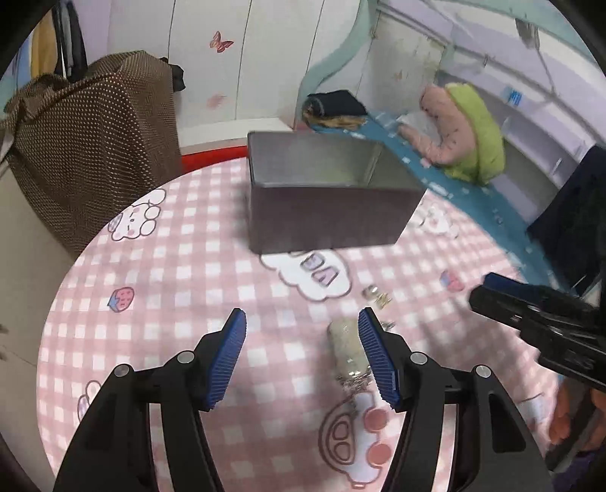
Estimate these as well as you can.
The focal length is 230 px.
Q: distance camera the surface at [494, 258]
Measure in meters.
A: about 0.249 m
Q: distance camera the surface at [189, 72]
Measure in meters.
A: about 0.855 m
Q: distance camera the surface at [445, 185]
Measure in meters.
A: about 1.025 m
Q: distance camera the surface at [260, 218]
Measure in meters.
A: about 0.162 m
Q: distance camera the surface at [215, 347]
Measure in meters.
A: about 0.082 m
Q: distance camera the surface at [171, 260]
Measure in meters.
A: about 0.173 m
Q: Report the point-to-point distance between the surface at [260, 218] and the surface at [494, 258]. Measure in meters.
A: about 0.310 m
